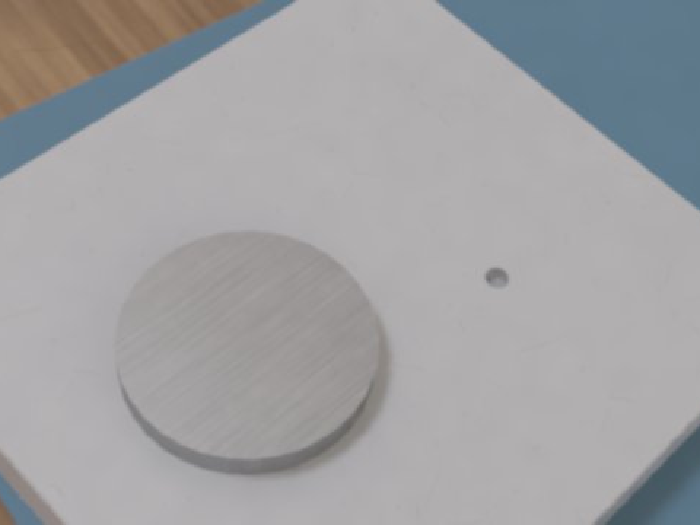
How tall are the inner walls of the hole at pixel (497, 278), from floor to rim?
4 mm

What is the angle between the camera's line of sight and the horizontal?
56°

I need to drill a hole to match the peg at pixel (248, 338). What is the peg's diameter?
54 mm

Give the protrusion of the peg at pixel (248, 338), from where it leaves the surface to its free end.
8 mm

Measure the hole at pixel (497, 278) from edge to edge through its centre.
6 mm

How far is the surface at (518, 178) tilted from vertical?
90°

